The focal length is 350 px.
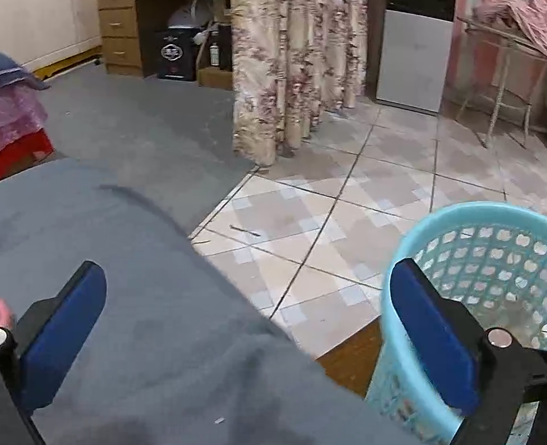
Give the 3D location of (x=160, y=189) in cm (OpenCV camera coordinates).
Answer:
(-37.5, -10.3, 113.4)

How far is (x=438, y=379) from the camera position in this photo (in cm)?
7.9

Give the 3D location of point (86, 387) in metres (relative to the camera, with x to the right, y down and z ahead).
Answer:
(-0.109, 0.105, 0.176)

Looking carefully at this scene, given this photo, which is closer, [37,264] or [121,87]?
[37,264]

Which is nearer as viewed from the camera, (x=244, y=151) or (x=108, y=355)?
(x=108, y=355)

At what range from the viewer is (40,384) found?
64 millimetres

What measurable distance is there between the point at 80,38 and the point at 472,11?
2745mm

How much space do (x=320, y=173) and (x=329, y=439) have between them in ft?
3.630

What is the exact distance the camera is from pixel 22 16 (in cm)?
170.8

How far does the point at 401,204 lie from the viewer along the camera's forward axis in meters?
1.101

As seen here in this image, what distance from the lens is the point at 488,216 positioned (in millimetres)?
304

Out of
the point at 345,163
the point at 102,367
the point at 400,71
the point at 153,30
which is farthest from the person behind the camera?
the point at 153,30

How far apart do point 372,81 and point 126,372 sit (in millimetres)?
1877

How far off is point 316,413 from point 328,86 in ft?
4.410

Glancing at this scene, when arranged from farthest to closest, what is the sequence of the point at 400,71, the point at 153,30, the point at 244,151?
the point at 153,30 → the point at 400,71 → the point at 244,151

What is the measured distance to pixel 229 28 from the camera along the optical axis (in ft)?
5.326

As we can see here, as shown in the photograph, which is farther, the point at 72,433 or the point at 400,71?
the point at 400,71

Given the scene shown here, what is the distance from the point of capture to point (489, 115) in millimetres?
1625

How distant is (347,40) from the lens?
50.67 inches

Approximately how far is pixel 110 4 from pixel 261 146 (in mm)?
1603

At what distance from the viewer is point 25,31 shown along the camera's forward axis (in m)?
1.784

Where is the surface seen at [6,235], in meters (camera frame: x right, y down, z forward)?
(-0.236, 0.022, 0.250)

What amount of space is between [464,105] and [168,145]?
1.449 meters
